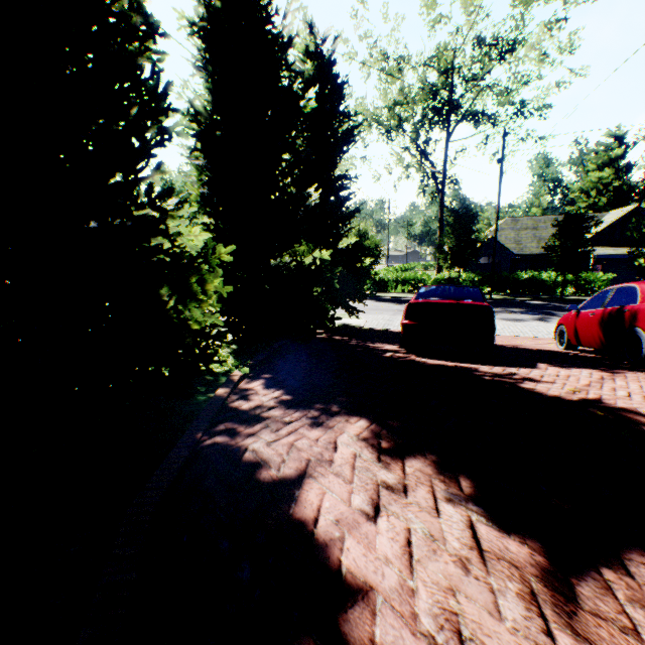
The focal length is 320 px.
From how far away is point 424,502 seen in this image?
2.25m

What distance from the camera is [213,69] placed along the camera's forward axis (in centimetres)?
814

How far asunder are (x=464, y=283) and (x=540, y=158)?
6557 centimetres

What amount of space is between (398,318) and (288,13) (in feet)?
43.2

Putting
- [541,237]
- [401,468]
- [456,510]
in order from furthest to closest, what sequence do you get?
[541,237], [401,468], [456,510]

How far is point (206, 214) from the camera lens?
26.0 feet

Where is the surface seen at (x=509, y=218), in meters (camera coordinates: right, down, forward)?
(22.64, -12.63, 39.06)

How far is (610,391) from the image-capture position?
420cm

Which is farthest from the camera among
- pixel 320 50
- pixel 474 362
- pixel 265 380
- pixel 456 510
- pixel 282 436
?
pixel 320 50

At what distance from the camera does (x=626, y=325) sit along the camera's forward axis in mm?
5953

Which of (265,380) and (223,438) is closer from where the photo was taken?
(223,438)

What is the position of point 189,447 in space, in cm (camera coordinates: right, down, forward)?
(-120, 114, 292)

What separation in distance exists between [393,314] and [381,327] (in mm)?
3420

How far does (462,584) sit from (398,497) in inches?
25.8

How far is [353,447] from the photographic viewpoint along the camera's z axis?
2.91 metres

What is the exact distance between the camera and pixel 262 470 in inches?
103

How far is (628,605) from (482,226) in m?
84.2

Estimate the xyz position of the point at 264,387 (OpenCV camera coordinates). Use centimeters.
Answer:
(-85, 96, 474)

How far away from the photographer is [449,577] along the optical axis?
1714 mm

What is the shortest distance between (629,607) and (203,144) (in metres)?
9.44

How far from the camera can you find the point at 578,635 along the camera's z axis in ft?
4.74

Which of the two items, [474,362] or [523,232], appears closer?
[474,362]

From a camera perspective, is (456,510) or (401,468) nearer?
(456,510)
